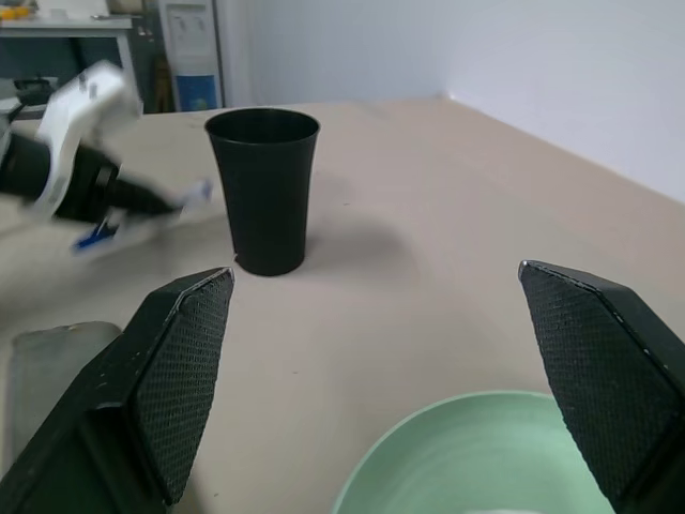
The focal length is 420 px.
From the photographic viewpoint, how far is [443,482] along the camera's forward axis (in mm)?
192

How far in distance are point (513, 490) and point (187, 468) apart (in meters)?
0.172

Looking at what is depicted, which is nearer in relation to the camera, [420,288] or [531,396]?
[531,396]

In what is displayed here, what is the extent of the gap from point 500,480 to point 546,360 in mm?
135

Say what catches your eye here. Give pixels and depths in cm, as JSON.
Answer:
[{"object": "green plate", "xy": [471, 462], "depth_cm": 20.1}]

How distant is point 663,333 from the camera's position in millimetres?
65

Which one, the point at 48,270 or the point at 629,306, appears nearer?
the point at 629,306

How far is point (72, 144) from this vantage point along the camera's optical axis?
280mm

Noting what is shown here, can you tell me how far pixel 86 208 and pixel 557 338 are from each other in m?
0.340

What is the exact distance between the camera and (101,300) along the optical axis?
0.299 m

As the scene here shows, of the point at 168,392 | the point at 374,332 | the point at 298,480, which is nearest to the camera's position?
the point at 168,392

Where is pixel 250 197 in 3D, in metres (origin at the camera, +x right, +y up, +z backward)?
(-0.063, 0.043, -0.306)

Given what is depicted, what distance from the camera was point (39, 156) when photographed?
0.273m

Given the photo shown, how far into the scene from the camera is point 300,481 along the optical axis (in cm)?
19.6

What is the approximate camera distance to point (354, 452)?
0.211 meters

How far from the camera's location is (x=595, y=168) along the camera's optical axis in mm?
551

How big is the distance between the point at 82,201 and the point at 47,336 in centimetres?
10.7

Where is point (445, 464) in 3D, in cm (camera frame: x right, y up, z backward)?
(5.1, -9.7, -19.8)
